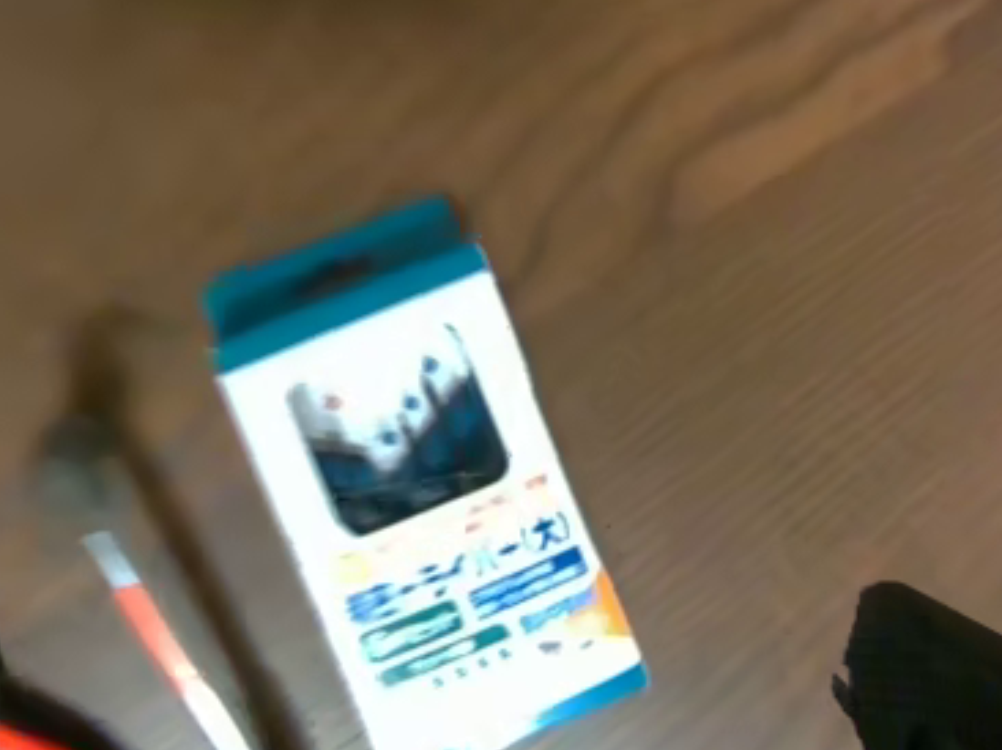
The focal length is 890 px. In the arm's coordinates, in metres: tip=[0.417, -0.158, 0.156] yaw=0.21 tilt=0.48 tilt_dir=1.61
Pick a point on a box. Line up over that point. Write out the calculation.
Box: pixel (417, 488)
Spot straight below the gripper: (368, 486)
Offset right in the image ≈ 0.013 m
Offset up in the image ≈ -0.001 m
Image right, in the arm's axes = (cos(yaw), sin(yaw)) = (cos(0.21), sin(0.21)) = (0.978, 0.208)
Image up, in the arm's axes = (-sin(yaw), cos(yaw)) = (-0.208, 0.978)
Move = offset right · image right + offset up · image up = 0.013 · (0.978, 0.208) + (-0.001) · (-0.208, 0.978) = (0.013, 0.002) m
Goal = tip + move = (0.417, -0.158) + (0.013, 0.002) = (0.430, -0.156) m
Distance to move = √(0.013² + 0.002²) = 0.013 m
Lined up already (within 0.02 m)? 0.013 < 0.02, so yes
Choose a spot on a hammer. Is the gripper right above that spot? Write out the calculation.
Hammer: pixel (162, 625)
Spot straight below the gripper: (368, 486)
Offset right in the image ≈ -0.057 m
Offset up in the image ≈ -0.043 m
Image right, in the arm's axes = (cos(yaw), sin(yaw)) = (cos(0.21), sin(0.21)) = (0.978, 0.208)
Image up, in the arm's axes = (-sin(yaw), cos(yaw)) = (-0.208, 0.978)
Move = offset right · image right + offset up · image up = -0.057 · (0.978, 0.208) + (-0.043) · (-0.208, 0.978) = (-0.047, -0.054) m
Goal = tip + move = (0.417, -0.158) + (-0.047, -0.054) = (0.370, -0.212) m
Distance to move = √((-0.047)² + (-0.054)²) = 0.072 m
Lined up (within 0.02 m)? 0.072 ≥ 0.02, so no
